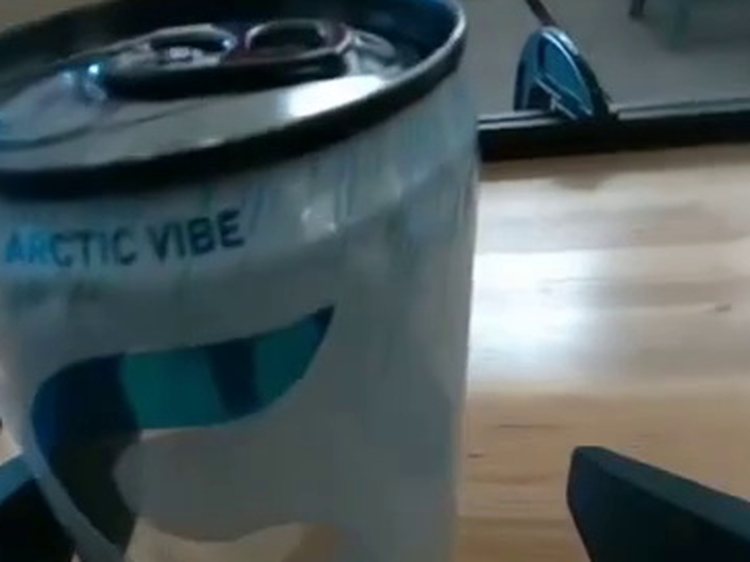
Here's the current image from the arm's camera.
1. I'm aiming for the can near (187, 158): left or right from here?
Looks like left.
